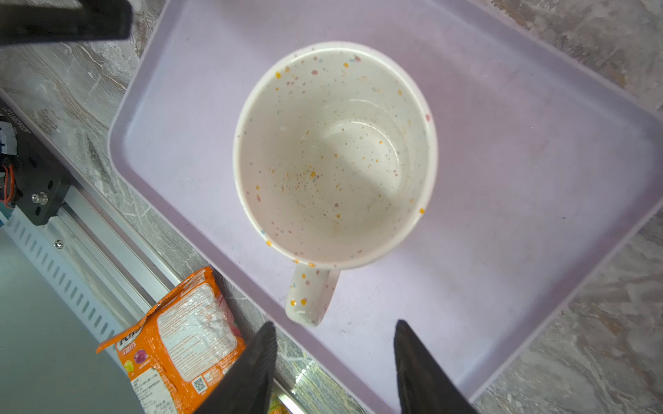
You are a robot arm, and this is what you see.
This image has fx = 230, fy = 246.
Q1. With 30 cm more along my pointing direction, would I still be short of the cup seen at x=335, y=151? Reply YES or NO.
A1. NO

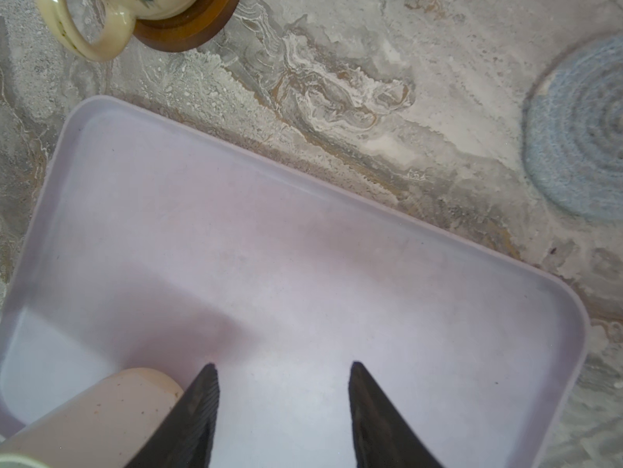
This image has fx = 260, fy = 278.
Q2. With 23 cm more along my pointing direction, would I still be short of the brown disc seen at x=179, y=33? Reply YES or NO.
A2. NO

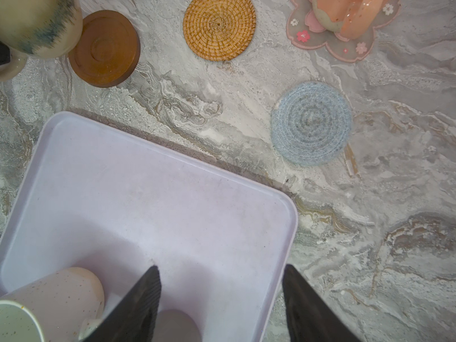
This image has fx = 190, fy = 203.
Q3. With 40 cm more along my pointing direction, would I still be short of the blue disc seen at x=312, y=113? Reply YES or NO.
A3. NO

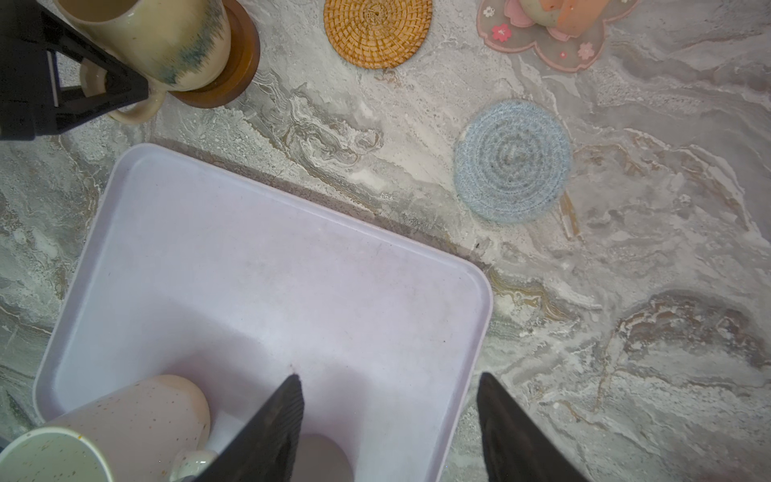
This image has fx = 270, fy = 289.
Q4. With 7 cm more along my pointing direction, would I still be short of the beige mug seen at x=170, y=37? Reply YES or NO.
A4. YES

